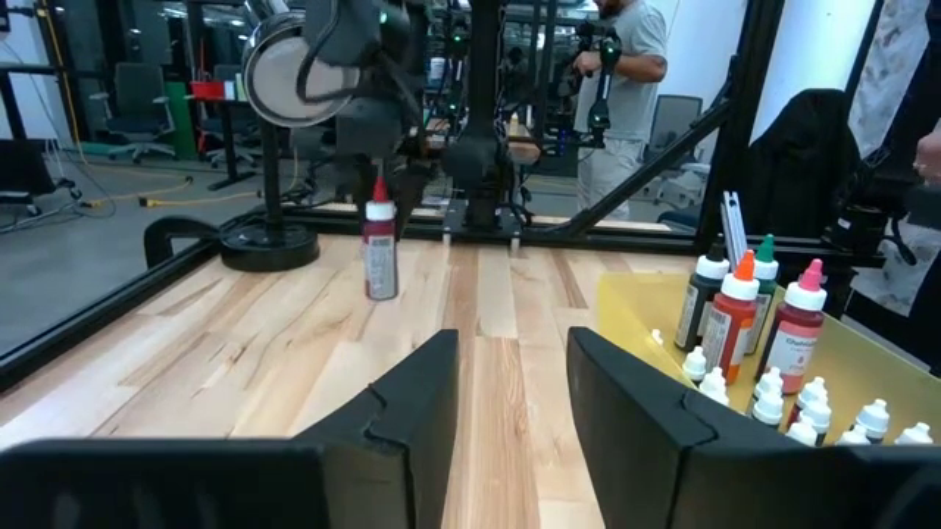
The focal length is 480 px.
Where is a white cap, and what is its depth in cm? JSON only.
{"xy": [916, 434], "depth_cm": 31.3}
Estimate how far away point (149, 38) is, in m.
3.625
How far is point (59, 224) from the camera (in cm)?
287.3
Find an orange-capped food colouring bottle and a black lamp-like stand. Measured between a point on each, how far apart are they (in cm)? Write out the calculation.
Orange-capped food colouring bottle: at (730, 324), depth ≈ 41.0 cm
Black lamp-like stand: at (272, 244), depth ≈ 61.5 cm
Gap in the image plane ≈ 48.9 cm
Depth gap = 61.5 - 41.0 = 20.5 cm
Total distance = √(gap in the image plane² + depth gap²) = √(48.9² + 20.5²) = 53.0 cm
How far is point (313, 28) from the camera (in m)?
0.357
